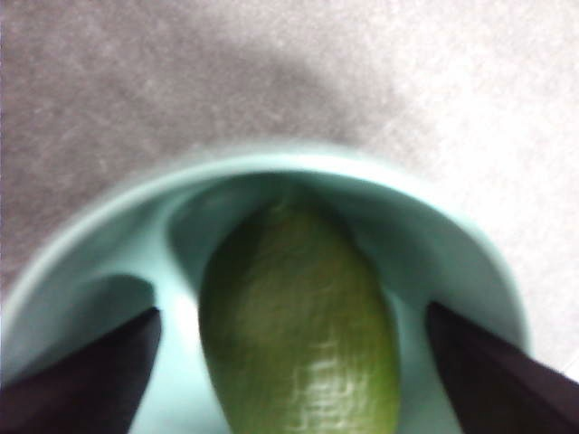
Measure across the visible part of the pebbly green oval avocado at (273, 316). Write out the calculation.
Actual size ≈ 4.9 cm
Opposite edges: (199, 316), (392, 316)
Size in the image = 392 - 199 = 193 px
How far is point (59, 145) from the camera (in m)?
0.127
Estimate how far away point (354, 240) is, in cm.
11.4
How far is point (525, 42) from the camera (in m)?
0.151
